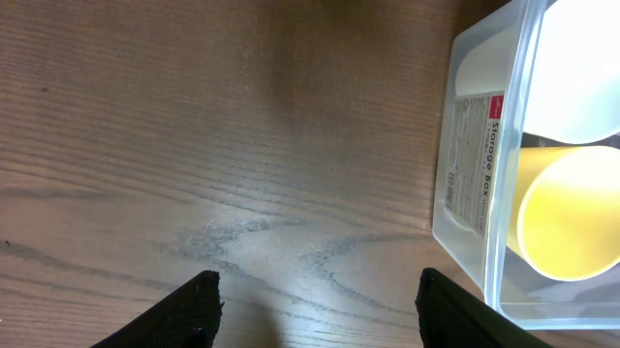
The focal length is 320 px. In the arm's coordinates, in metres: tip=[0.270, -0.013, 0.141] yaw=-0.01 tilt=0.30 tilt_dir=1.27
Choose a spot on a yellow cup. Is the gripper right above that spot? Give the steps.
Yellow cup: pixel (565, 217)
Going straight down, the gripper lands at: (294, 184)
Error right in the image ≈ 0.172 m
Error up in the image ≈ -0.010 m
Image right, in the arm's axes = (cos(yaw), sin(yaw)) = (cos(-0.01), sin(-0.01)) = (1.000, -0.010)
Image up, in the arm's axes = (-sin(yaw), cos(yaw)) = (0.010, 1.000)
Move = error right * image right + error up * image up = 0.172 * (1.000, -0.010) + (-0.010) * (0.010, 1.000) = (0.172, -0.012) m
New position = tip + move = (0.270, -0.013) + (0.172, -0.012) = (0.442, -0.025) m
Distance to move = sqrt(0.172^2 + (-0.012)^2) = 0.172 m
Lined up (within 0.02 m)? 0.172 >= 0.02, so no
